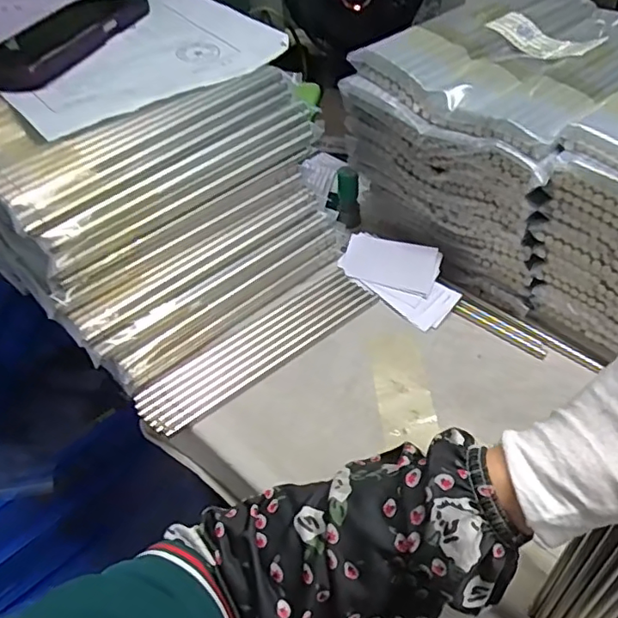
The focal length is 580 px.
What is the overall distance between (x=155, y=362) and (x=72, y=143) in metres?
0.172

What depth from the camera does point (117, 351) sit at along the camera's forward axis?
463mm

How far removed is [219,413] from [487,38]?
0.379 m

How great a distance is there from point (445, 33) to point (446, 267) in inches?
7.42

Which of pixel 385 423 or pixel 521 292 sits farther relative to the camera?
pixel 521 292

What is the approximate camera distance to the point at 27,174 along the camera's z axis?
15.83 inches

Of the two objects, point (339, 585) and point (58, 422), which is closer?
point (339, 585)

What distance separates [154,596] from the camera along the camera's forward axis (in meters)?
0.250

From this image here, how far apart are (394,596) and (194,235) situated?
0.319 m

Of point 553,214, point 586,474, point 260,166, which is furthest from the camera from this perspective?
point 260,166

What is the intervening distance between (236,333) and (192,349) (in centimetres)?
4.2

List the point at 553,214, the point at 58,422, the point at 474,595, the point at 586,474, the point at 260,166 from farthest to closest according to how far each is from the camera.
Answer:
the point at 58,422 → the point at 260,166 → the point at 553,214 → the point at 474,595 → the point at 586,474

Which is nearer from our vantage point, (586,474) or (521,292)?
(586,474)

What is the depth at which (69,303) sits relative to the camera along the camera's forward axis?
1.450 feet

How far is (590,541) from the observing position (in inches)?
12.69

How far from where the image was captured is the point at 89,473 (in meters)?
0.875

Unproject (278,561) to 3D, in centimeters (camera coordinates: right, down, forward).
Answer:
(-1.5, 12.3, 26.8)

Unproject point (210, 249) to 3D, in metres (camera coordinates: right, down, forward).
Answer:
(-0.079, -0.045, 0.490)

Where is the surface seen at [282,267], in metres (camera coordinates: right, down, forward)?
(-0.023, -0.034, 0.542)

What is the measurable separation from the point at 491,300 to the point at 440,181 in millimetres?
120

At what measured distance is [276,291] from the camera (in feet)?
1.792

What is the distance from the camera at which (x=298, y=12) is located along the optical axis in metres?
0.772

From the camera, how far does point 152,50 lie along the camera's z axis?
514 millimetres
